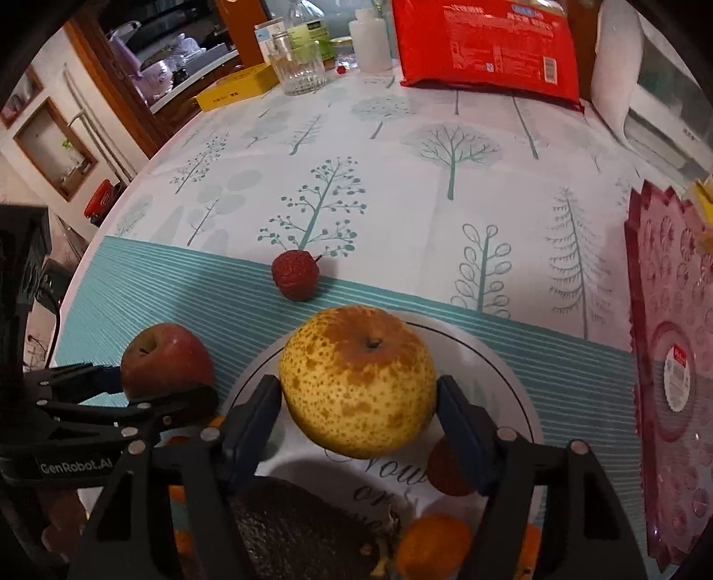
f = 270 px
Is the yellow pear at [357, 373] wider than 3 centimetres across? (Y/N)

Y.

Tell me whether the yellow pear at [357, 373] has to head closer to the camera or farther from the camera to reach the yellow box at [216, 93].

farther

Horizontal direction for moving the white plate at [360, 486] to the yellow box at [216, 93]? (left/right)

left

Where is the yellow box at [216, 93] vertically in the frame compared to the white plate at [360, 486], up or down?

up

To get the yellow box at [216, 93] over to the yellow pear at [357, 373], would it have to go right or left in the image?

right

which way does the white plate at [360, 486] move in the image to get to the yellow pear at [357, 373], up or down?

up

